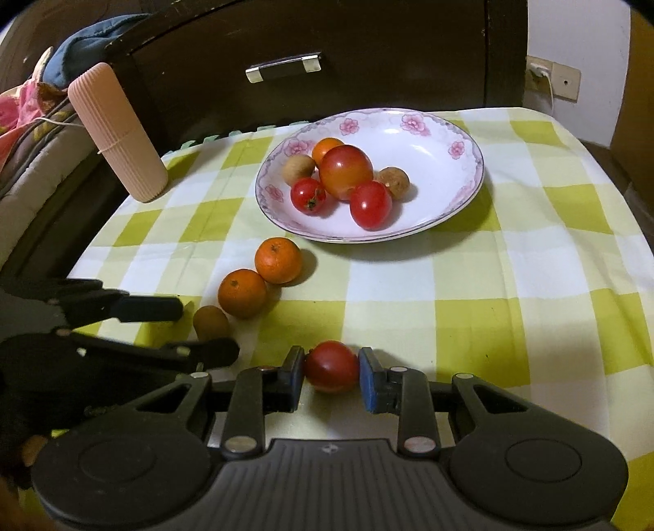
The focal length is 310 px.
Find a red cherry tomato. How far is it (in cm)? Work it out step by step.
Position in the image: (371, 201)
Edge pixels: (357, 224), (382, 183)
Span in the image = √((382 − 357)² + (224 − 183)²) = 48 px
Physical span ≈ 3.4 cm
Distance from the camera = focal length × physical span / span in the image = 310 × 3.4 / 48 = 22.0 cm
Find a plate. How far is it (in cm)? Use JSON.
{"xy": [441, 161], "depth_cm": 23.7}
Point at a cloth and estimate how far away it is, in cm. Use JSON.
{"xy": [530, 292], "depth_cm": 16.7}
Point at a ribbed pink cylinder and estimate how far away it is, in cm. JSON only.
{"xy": [103, 108], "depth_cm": 21.3}
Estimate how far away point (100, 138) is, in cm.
23.7
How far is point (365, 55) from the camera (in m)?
0.263
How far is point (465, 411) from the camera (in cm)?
7.0
